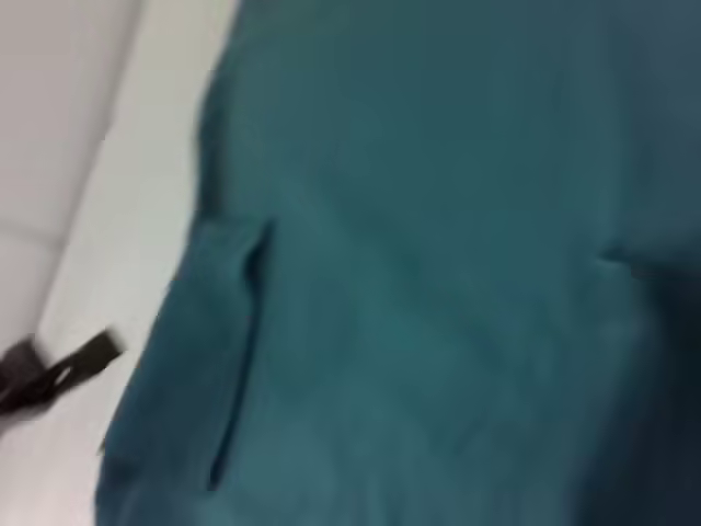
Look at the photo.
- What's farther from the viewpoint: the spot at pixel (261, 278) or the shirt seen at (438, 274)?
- The spot at pixel (261, 278) is further.
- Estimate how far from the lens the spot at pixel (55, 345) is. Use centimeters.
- Approximately 66.5 cm.
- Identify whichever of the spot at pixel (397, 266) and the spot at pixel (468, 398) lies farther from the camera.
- I think the spot at pixel (397, 266).
